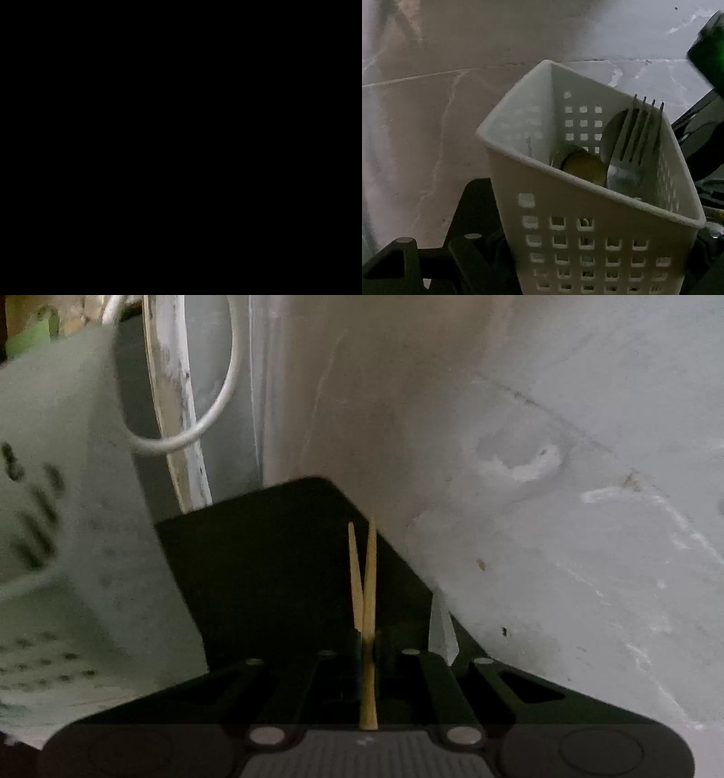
How far is it from the surface at (635, 66) over to the surface at (524, 69)?
12.2cm
Where along the depth axis is the surface at (419, 229), counting from the camera?
48.3cm
what depth is the surface at (673, 60) at
31.0cm
the depth at the surface at (478, 158)?
40.5cm
Find which of the surface at (524, 69) and the surface at (371, 151) lies farther from the camera.
The surface at (371, 151)
So how far away from us is the surface at (635, 66) in this picture?
32.1cm
